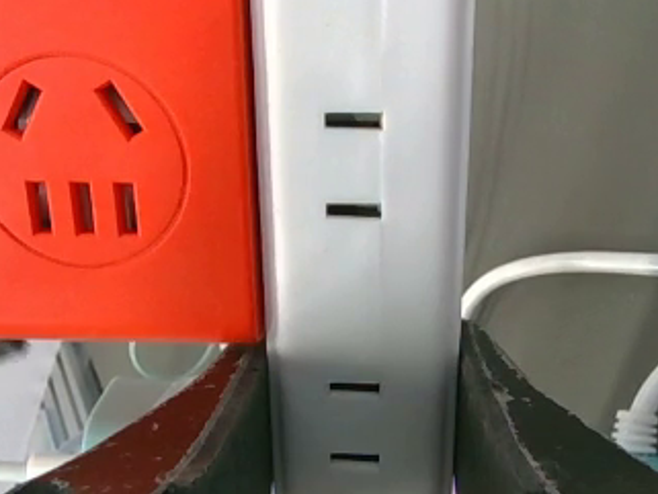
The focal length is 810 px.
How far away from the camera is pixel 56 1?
4.40 inches

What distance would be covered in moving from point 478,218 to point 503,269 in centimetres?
3.5

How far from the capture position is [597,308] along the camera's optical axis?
0.27 meters

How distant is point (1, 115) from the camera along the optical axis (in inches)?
4.66

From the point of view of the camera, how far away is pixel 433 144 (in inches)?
4.33

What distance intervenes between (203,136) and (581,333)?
0.19 metres

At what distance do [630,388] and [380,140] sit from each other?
176 mm

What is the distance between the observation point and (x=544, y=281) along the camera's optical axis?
11.33 inches

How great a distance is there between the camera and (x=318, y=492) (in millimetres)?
134

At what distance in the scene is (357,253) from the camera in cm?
11.7

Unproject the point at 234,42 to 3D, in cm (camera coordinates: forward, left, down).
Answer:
(11.3, 1.3, -2.9)

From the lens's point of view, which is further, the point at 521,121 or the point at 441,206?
the point at 521,121

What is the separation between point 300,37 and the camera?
0.11 metres

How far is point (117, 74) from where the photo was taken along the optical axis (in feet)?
0.38

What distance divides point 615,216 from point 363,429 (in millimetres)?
168

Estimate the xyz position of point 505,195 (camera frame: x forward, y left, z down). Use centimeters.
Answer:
(31.3, -7.0, -2.0)

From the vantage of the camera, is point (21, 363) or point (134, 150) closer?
point (134, 150)

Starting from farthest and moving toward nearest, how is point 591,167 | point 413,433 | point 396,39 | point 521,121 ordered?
point 521,121, point 591,167, point 413,433, point 396,39

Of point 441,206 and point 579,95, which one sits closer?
point 441,206

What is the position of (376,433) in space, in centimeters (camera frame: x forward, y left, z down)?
(12.8, -0.8, 3.0)

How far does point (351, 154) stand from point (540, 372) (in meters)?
0.20

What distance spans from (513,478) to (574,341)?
0.655 ft

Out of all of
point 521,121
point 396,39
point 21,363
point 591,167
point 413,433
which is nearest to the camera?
point 396,39
